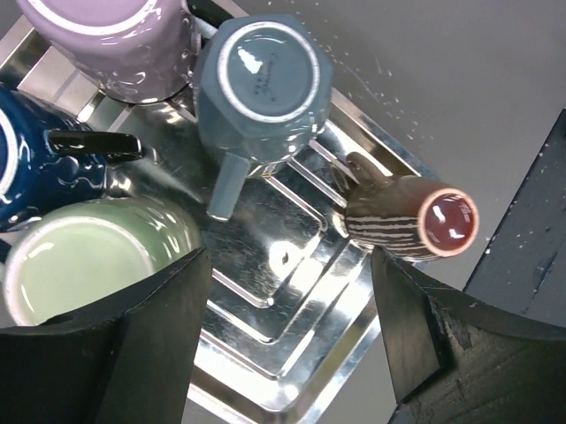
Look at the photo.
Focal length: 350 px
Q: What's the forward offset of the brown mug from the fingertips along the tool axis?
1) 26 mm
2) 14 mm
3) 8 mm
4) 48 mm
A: 4
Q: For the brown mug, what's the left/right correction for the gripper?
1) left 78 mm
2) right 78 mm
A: 2
